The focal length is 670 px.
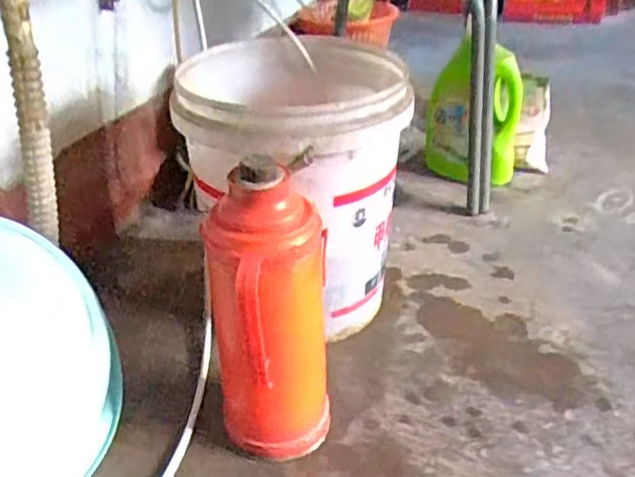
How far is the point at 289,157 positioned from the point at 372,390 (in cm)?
32.1

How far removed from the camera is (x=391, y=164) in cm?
85.3

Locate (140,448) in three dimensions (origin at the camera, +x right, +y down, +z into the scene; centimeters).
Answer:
(-21.7, 25.9, 81.9)

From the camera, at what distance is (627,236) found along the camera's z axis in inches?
44.90

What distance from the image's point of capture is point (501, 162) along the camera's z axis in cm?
130.3

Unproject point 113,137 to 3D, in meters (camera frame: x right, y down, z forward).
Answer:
(-0.350, -0.174, 1.141)

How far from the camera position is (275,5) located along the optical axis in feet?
5.305

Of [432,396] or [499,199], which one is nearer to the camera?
[432,396]

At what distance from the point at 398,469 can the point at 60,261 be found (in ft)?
1.434

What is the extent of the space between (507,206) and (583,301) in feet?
0.916

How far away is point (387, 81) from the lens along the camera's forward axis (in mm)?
1004

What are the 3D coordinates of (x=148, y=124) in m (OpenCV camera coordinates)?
(-0.304, -0.204, 1.196)

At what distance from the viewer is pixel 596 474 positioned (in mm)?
766

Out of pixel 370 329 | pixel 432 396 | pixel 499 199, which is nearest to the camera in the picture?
pixel 432 396

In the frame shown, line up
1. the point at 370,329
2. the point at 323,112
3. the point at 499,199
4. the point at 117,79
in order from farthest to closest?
the point at 499,199
the point at 117,79
the point at 370,329
the point at 323,112

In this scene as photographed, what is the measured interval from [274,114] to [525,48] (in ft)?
4.624

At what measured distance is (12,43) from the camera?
69.2 centimetres

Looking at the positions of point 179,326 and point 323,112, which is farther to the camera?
point 179,326

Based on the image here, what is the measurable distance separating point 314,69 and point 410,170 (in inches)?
14.86

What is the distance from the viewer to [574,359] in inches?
36.06

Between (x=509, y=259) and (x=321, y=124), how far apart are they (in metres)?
0.492

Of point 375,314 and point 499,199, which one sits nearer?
point 375,314

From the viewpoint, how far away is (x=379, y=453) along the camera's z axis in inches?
30.99
